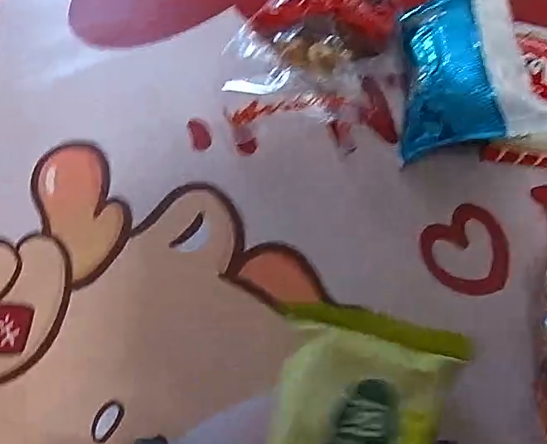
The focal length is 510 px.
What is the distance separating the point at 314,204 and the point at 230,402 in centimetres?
6.2

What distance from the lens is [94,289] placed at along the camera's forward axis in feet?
0.452

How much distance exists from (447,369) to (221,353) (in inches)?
2.27

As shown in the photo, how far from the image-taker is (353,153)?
0.522 ft

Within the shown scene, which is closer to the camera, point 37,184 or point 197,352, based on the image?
point 197,352

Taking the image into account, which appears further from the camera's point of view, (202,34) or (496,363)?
(202,34)

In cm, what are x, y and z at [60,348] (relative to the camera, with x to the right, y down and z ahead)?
(-5.9, 3.3, 12.9)

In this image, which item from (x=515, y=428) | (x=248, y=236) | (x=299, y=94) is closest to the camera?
(x=515, y=428)

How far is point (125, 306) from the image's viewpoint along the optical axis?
13.5 centimetres

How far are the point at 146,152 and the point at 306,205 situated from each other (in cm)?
5.4

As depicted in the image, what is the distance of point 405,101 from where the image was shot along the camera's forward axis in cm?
16.9

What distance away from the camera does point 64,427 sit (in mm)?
119

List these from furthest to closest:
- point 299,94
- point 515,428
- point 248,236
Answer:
point 299,94, point 248,236, point 515,428

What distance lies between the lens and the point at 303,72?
15.9 centimetres

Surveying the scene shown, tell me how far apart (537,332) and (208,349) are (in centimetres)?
9.4

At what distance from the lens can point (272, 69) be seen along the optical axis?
177 millimetres

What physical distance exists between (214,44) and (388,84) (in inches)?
2.57

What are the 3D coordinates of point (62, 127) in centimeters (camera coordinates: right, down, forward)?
(-7.3, -3.6, 16.7)

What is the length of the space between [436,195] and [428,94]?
3.1 cm

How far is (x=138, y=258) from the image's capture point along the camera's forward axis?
142 mm

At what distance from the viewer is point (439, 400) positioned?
10.7cm

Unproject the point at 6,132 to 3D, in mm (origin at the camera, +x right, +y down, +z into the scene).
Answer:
(-97, -37, 167)

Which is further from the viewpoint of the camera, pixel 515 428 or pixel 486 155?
pixel 486 155
